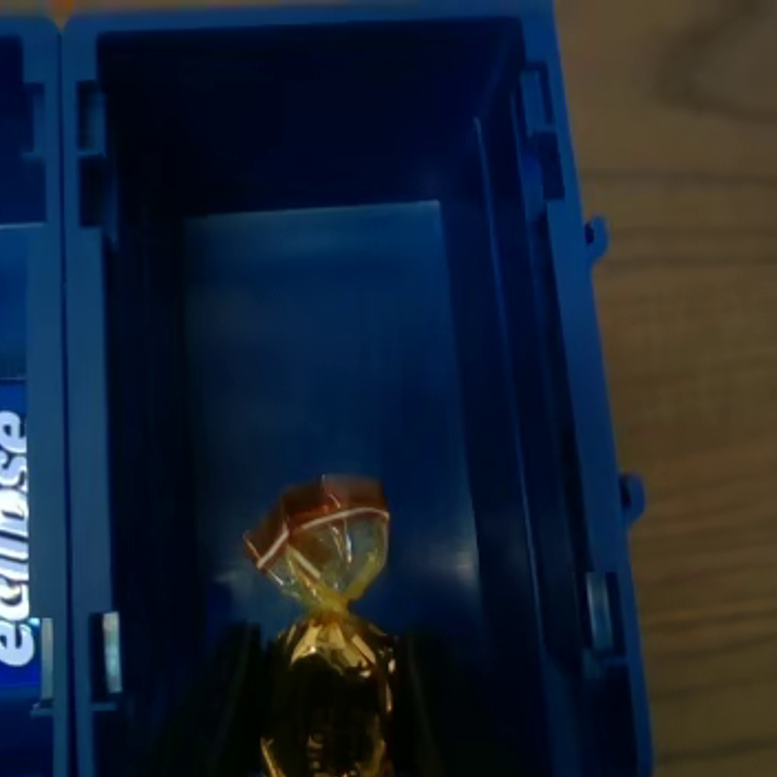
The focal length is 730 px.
The depth of the gold-wrapped candy is 3.7 inches.
Aiming the tool tip at the gold-wrapped candy without moving forward requires 0.1 inches left and 0.4 inches up.
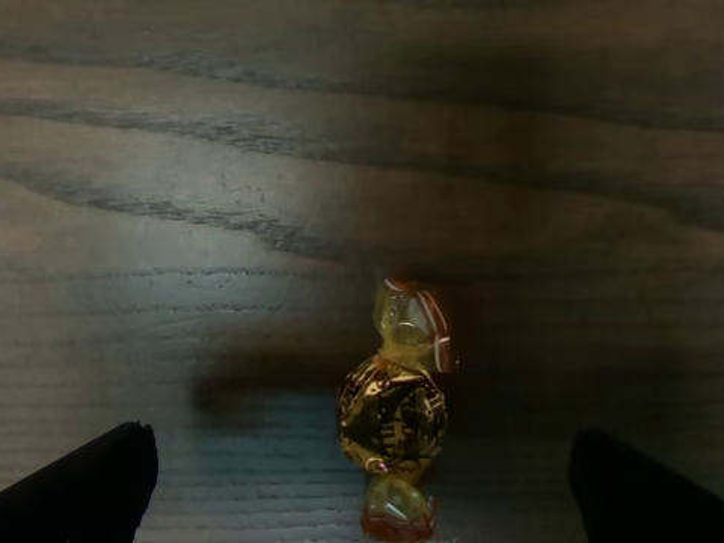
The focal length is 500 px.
The depth of the round gold foil-wrapped candy at column 394, row 420 is 3.8 inches.
Aiming the tool tip at the round gold foil-wrapped candy at column 394, row 420 without moving forward requires 0.2 inches right and 0.1 inches up.
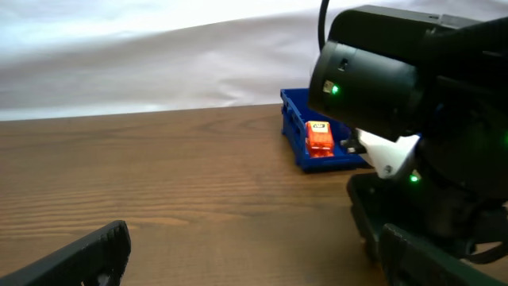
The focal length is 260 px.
The depth of the tray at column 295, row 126 is 16.5 inches.
